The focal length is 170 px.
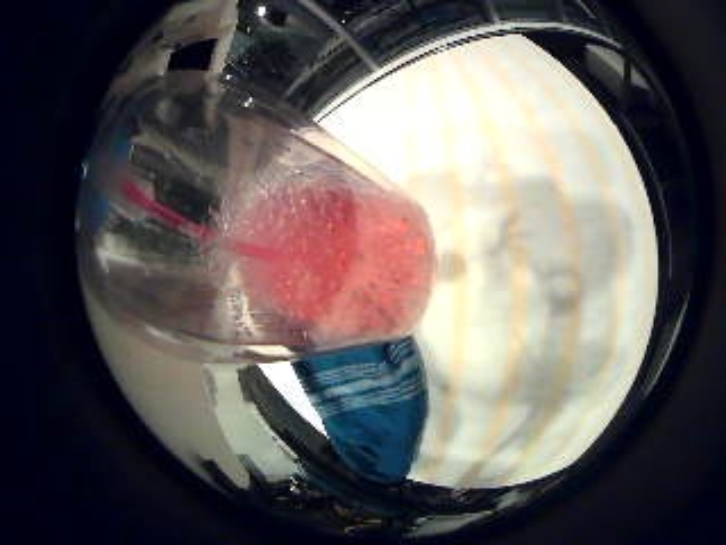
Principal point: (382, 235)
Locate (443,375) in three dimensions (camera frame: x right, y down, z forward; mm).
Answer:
(67, 179, 156)

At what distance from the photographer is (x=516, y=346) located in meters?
0.13

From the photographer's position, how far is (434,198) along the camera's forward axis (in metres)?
0.24

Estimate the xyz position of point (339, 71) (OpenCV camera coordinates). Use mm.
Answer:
(-791, -2528, 2143)

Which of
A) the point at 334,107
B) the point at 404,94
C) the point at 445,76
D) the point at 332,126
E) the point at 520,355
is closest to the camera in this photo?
the point at 520,355

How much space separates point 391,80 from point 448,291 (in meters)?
0.58

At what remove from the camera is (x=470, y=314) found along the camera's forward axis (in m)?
0.17

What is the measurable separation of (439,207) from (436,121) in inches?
6.93

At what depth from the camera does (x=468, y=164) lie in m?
0.22

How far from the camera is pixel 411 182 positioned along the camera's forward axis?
269 mm

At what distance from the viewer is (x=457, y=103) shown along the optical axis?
0.27 metres

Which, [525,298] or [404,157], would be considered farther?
[404,157]

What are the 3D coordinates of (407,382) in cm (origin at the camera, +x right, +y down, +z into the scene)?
(2.2, 17.6, 14.8)

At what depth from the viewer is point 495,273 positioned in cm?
16.7

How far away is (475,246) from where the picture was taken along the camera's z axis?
0.621 ft

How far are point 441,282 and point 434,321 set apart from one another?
0.05 m

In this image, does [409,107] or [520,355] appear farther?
[409,107]

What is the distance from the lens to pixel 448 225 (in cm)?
21.6

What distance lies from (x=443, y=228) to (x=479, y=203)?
57 mm

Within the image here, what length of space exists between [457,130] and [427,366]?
34.8cm

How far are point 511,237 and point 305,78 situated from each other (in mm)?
3355

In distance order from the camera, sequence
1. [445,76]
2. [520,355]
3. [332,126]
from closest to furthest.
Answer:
1. [520,355]
2. [445,76]
3. [332,126]
